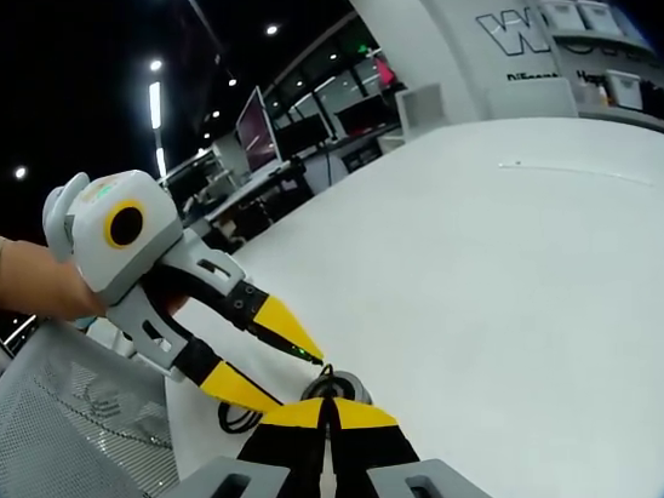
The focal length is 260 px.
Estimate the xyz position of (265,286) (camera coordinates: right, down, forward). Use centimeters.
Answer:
(-8.9, 5.0, 33.5)

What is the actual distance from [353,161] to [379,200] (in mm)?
1652

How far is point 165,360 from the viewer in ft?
0.358

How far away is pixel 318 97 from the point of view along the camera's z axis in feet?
11.015

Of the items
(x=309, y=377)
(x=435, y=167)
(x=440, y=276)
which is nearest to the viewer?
(x=309, y=377)

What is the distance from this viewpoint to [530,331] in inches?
4.72

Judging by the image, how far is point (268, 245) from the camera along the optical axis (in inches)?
19.25

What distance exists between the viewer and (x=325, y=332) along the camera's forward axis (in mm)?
209

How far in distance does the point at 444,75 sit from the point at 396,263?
2.052 meters

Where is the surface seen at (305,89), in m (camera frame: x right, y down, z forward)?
(-0.386, -2.469, 3.376)

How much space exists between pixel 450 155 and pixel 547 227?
380 mm

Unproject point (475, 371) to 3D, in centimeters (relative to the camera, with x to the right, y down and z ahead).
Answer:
(8.4, 6.9, 12.0)

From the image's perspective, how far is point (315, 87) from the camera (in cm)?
327.7

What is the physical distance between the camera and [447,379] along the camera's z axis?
0.409ft

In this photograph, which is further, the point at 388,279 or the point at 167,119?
the point at 167,119

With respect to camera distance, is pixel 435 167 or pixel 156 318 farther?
pixel 435 167

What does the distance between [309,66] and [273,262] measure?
3802 millimetres

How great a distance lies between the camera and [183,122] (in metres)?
3.152

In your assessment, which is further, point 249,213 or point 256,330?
point 249,213

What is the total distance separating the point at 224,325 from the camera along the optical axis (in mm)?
294

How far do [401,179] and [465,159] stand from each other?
14.4 cm

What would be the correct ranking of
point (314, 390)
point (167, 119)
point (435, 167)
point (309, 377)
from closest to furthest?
point (314, 390) < point (309, 377) < point (435, 167) < point (167, 119)

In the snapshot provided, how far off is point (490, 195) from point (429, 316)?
215mm
